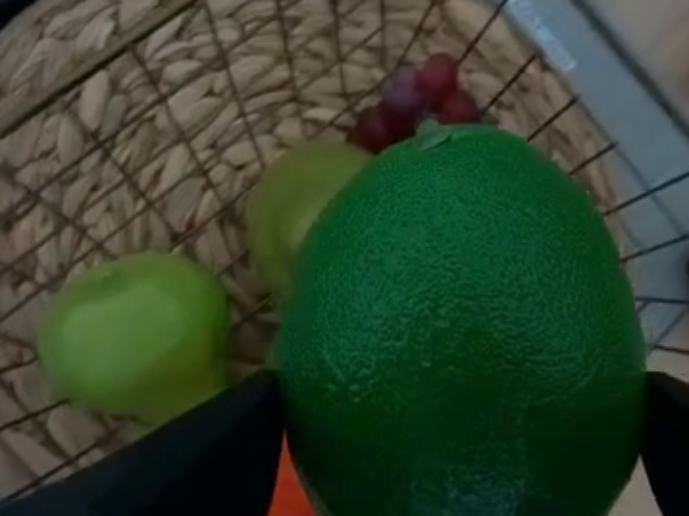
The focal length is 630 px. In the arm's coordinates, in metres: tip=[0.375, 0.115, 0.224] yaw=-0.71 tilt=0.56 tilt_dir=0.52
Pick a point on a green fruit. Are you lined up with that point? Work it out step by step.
Green fruit: pixel (462, 341)
Spot straight below the gripper: (465, 405)
Error right in the image ≈ -0.008 m
Error up in the image ≈ 0.009 m
Image right, in the arm's axes = (cos(yaw), sin(yaw)) = (cos(-0.71), sin(-0.71)) = (0.758, -0.652)
Image up, in the arm's axes = (-sin(yaw), cos(yaw)) = (0.652, 0.758)
Move = error right × image right + error up × image up = -0.008 × (0.758, -0.652) + 0.009 × (0.652, 0.758) = (0.000, 0.012) m
New position = tip + move = (0.375, 0.115) + (0.000, 0.012) = (0.375, 0.127) m
Length of the move = √(0.000² + 0.012²) = 0.012 m
Lined up (within 0.02 m)? 0.012 < 0.02, so yes
